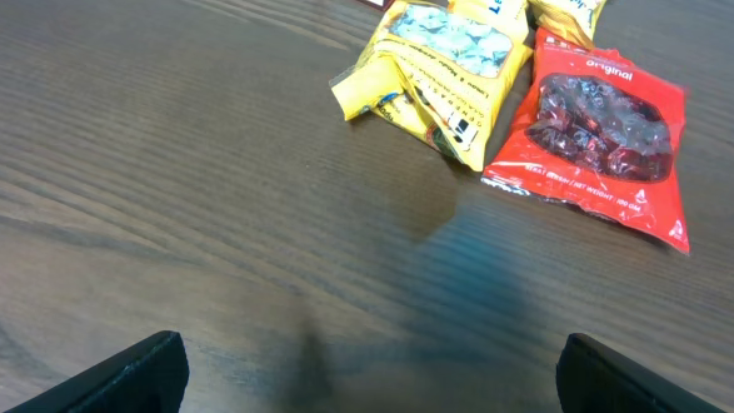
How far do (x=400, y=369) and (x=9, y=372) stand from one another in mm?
162

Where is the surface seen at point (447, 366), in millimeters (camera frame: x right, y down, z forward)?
(37, 73, 184)

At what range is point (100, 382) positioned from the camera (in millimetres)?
68

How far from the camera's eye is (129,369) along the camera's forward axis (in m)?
0.074

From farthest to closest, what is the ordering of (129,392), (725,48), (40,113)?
(725,48) → (40,113) → (129,392)

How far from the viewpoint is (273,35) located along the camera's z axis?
0.291m

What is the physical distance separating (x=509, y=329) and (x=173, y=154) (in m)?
0.202

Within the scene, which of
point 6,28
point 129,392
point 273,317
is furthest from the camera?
point 6,28

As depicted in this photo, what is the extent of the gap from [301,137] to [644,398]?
0.212 meters

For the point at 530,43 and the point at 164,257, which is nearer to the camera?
the point at 164,257

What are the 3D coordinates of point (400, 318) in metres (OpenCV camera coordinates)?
(0.016, 0.053, 0.194)

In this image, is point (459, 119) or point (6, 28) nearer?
point (459, 119)

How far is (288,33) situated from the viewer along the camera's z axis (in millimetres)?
295

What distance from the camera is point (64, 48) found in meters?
0.264

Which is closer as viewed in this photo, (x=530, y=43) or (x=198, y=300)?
(x=198, y=300)

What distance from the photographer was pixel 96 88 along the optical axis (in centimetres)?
24.9

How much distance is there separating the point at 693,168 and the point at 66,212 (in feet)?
1.233

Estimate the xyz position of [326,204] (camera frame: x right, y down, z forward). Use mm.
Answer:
(-22, -1, 222)

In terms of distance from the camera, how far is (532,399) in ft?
0.591

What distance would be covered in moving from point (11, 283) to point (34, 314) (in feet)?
0.068

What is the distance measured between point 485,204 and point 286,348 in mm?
133

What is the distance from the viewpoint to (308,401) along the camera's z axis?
6.72 inches

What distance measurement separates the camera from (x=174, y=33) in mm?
283
